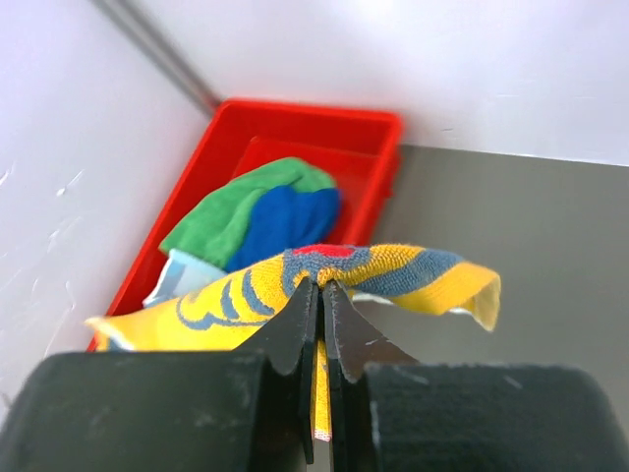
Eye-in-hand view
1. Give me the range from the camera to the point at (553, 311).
The depth is 37.0cm.
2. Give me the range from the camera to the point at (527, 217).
The depth is 41.4cm.
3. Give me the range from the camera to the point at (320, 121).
The depth is 50.0cm.
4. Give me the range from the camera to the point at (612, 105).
The depth is 33.4cm.
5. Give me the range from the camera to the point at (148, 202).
The depth is 54.6cm.
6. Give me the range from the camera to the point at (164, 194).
The depth is 56.6cm.
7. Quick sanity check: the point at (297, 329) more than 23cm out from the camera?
No.
